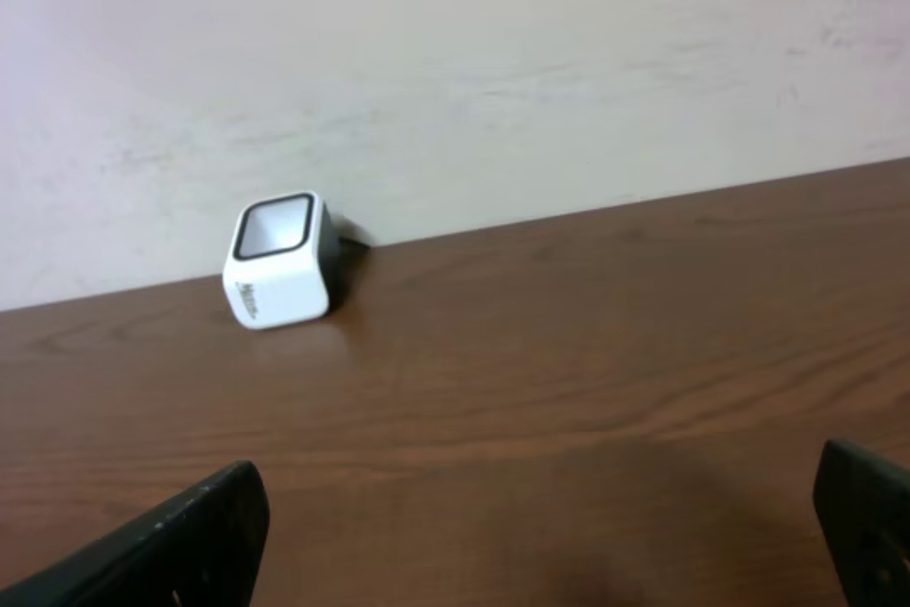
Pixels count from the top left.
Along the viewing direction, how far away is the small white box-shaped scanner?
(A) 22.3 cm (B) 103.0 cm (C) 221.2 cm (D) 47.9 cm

D

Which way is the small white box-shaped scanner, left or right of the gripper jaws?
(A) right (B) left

B

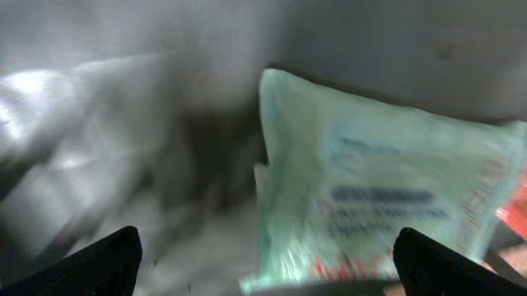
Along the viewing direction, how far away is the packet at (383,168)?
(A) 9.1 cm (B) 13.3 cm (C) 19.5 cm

A

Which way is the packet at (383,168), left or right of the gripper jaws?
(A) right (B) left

A

